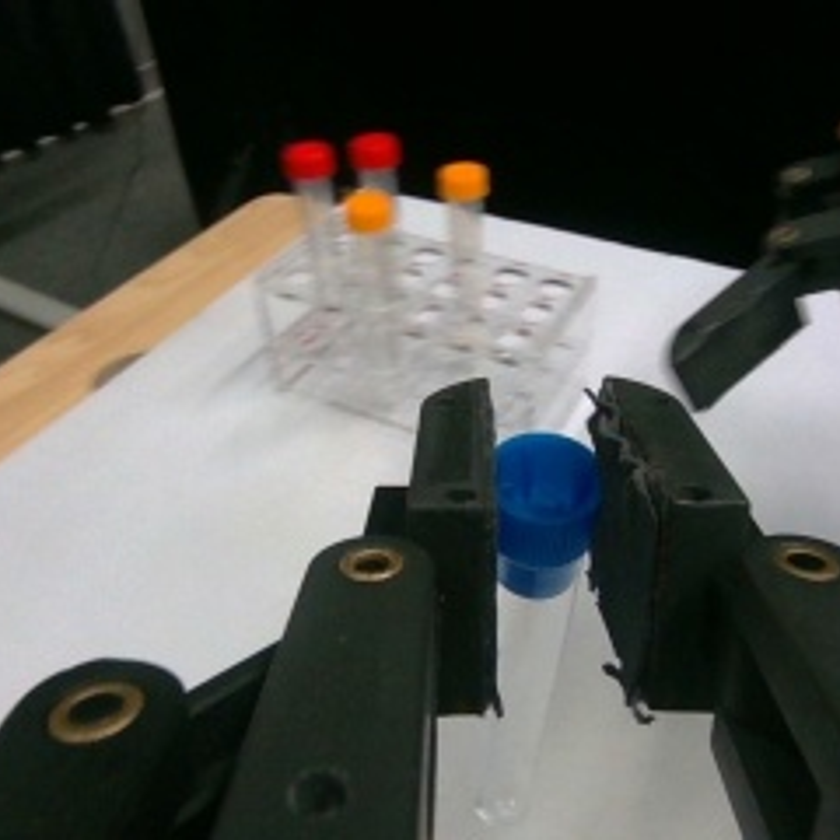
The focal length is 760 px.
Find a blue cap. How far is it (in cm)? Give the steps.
Pixel: (547, 463)
Edges: (549, 435), (549, 596)
Size in the image = 596 − 435 = 161 px
True size ≈ 2.1 cm
Depth = focal length × true size / size in the image = 760 × 2.1 / 161 = 9.9 cm
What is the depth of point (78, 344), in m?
0.494
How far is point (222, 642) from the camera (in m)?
0.308
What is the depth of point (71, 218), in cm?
187.9
